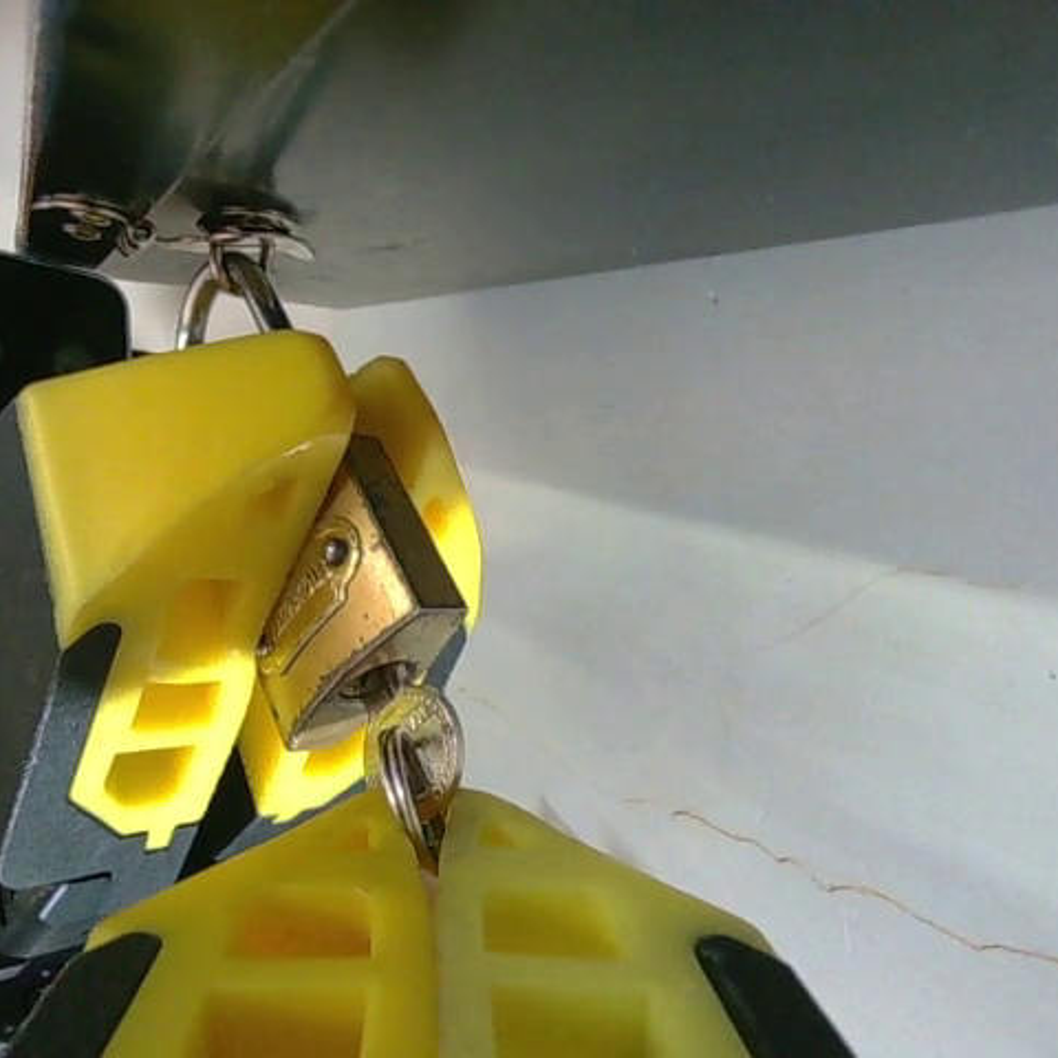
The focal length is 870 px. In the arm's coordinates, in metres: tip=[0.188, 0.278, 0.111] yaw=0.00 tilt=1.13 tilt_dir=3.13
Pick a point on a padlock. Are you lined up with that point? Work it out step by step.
Padlock: pixel (349, 613)
Where the gripper would land if lowered vertically: (1015, 628)
Gap right in the image ≈ -0.012 m
Gap up in the image ≈ 0.023 m
Image right, in the arm's axes = (cos(yaw), sin(yaw)) = (cos(0.00), sin(0.00)) = (1.000, 0.000)
Image up, in the arm's axes = (-sin(yaw), cos(yaw)) = (0.000, 1.000)
Move = gap right · image right + gap up · image up = -0.012 · (1.000, 0.000) + 0.023 · (0.000, 1.000) = (-0.012, 0.023) m
New position = tip + move = (0.188, 0.278) + (-0.012, 0.023) = (0.176, 0.301) m
Distance to move = √((-0.012)² + 0.023²) = 0.026 m
Lined up (within 0.02 m)? 0.026 ≥ 0.02, so no
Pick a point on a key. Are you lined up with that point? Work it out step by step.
Key: pixel (417, 761)
Where the gripper would land if lowered vertically: (1015, 628)
Gap right in the image ≈ 0.001 m
Gap up in the image ≈ 0.012 m, ignoring height (the point only appears below the landing spot because of the viewpoint)
Image right, in the arm's axes = (cos(yaw), sin(yaw)) = (cos(0.00), sin(0.00)) = (1.000, 0.000)
Image up, in the arm's axes = (-sin(yaw), cos(yaw)) = (0.000, 1.000)
Move = gap right · image right + gap up · image up = 0.001 · (1.000, 0.000) + 0.012 · (0.000, 1.000) = (0.001, 0.012) m
New position = tip + move = (0.188, 0.278) + (0.001, 0.012) = (0.189, 0.290) m
Distance to move = √(0.001² + 0.012²) = 0.012 m
Lined up (within 0.02 m)? 0.012 < 0.02, so yes
